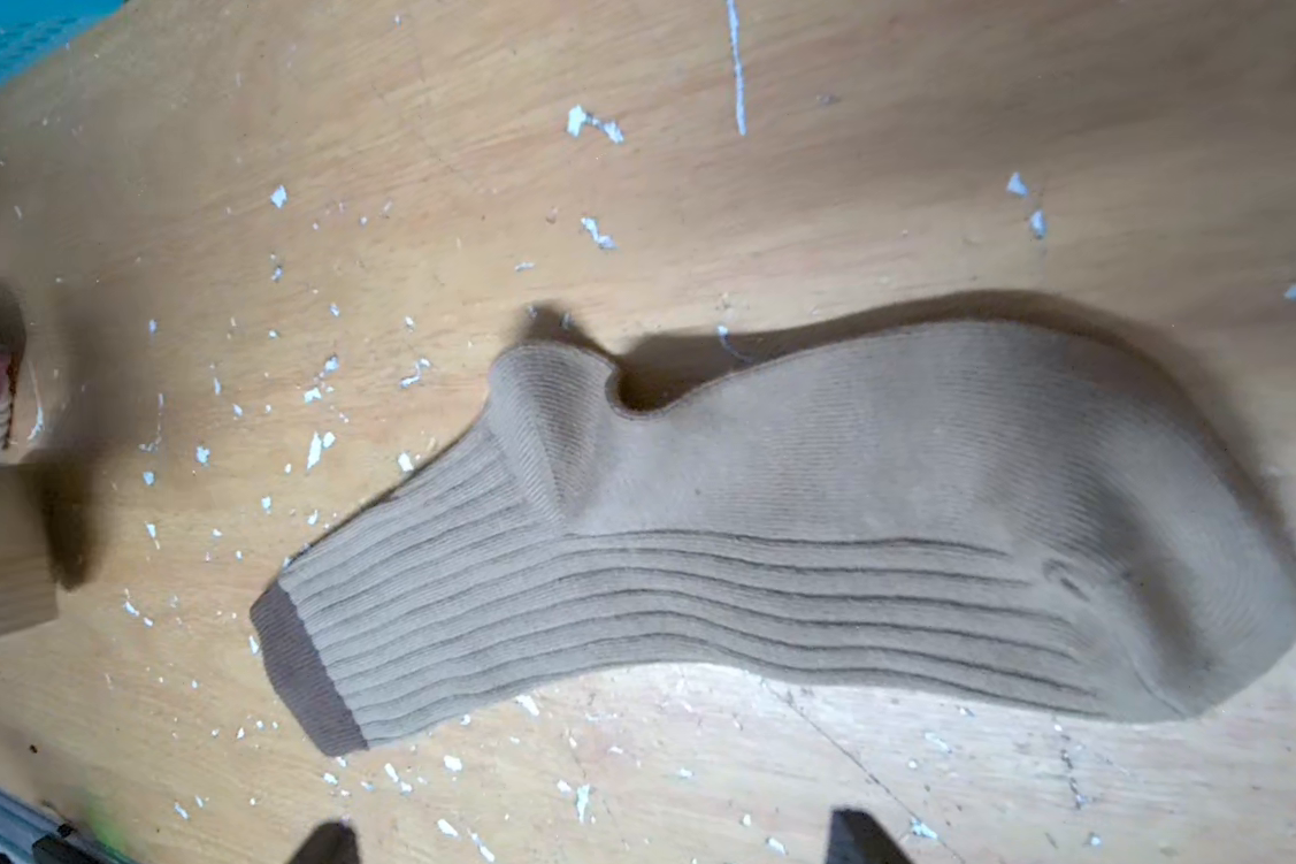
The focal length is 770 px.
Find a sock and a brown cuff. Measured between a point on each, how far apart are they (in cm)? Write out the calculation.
Sock: at (963, 509), depth ~ 15.8 cm
Brown cuff: at (288, 652), depth ~ 30.5 cm
Difference across the image ~ 20.3 cm
Depth difference = 30.5 - 15.8 = 14.7 cm
Distance = sqrt(difference across the image**2 + depth difference**2) = sqrt(20.3**2 + 14.7**2) = 25.1 cm
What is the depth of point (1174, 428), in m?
0.134
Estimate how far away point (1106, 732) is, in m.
0.153
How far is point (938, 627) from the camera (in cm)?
16.6
